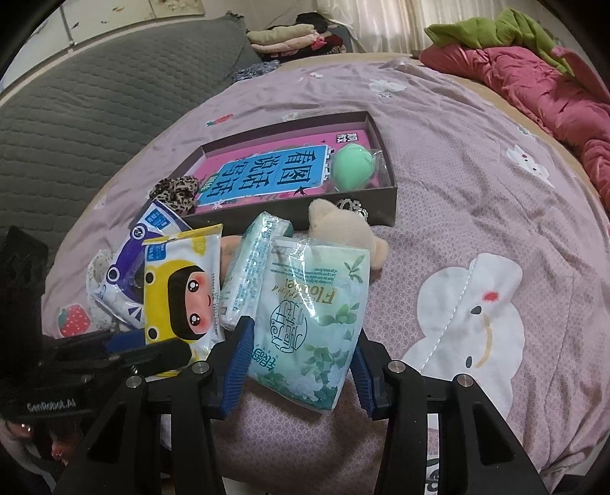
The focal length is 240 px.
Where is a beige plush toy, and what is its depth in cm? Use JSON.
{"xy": [331, 224], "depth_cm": 14.3}
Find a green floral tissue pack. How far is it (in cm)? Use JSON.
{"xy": [312, 303], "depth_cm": 9.8}
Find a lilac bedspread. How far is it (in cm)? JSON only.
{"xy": [494, 277], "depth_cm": 12.7}
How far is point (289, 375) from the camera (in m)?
0.095
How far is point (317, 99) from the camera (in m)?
0.426
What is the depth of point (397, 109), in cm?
31.8
